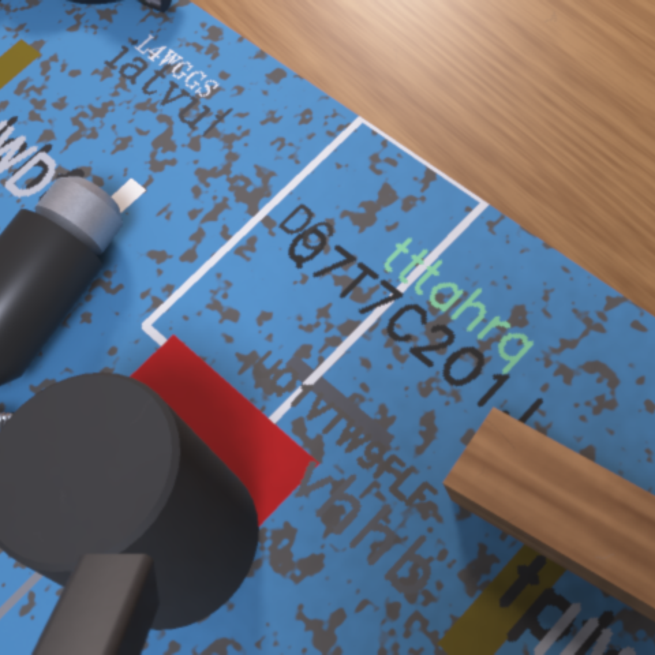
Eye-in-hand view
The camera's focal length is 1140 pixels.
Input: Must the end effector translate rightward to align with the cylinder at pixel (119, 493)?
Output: No.
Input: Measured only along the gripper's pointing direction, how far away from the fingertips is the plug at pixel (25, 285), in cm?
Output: 13.6 centimetres.
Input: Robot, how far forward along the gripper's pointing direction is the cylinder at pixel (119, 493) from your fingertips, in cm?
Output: 6.9 centimetres.
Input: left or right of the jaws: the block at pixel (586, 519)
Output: Right.
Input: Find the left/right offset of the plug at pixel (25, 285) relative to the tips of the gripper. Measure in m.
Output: 0.096 metres to the left.
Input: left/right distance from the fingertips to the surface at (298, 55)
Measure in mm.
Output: 41 millimetres to the left.
